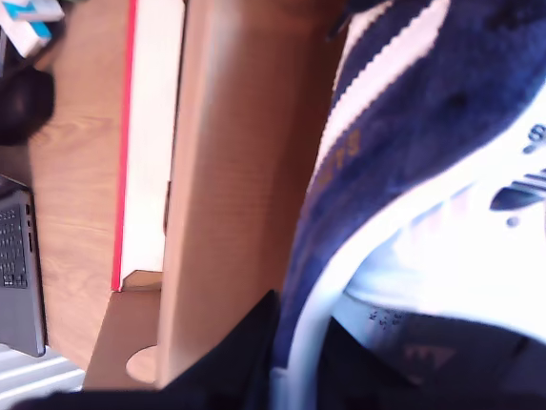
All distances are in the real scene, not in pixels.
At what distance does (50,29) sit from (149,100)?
0.913 ft

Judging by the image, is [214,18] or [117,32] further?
[117,32]

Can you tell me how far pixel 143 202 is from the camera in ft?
1.166

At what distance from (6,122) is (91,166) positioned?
0.198 metres

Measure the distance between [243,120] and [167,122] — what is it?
0.666 feet

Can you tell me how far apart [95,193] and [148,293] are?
16.3 centimetres

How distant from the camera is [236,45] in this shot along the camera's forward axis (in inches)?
5.83

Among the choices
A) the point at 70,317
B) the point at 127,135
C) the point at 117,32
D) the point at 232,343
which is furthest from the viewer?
the point at 70,317

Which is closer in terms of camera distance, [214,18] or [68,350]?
[214,18]

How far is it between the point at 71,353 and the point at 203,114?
0.519m

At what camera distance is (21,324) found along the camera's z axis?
2.178 feet

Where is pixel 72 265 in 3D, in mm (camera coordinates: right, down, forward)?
(-249, 76, 546)

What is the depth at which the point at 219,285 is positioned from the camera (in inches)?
6.59

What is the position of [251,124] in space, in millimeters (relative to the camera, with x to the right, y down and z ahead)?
(-8, -29, 157)

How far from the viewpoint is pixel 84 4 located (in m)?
0.496

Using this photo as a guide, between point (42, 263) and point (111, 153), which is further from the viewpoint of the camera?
point (42, 263)

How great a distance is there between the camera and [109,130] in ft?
1.528

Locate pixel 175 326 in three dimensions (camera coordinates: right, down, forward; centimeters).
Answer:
(-3.7, 4.7, 16.8)

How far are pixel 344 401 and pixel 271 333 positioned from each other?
0.031m

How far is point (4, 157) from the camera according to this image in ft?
2.409

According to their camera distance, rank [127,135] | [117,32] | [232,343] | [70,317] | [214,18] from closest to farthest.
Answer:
[232,343] < [214,18] < [127,135] < [117,32] < [70,317]

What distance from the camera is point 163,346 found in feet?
0.561

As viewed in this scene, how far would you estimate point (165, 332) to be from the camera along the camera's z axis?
169mm
